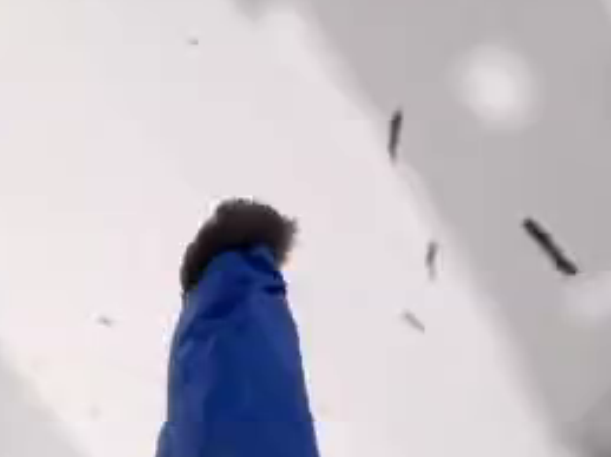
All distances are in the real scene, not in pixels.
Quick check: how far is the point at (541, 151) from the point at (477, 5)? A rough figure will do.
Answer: Around 3 centimetres.
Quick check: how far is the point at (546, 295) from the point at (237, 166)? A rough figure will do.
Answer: Around 8 centimetres.
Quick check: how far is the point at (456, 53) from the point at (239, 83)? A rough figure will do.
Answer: Around 5 centimetres.
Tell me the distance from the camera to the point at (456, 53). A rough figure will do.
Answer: Around 25 centimetres.
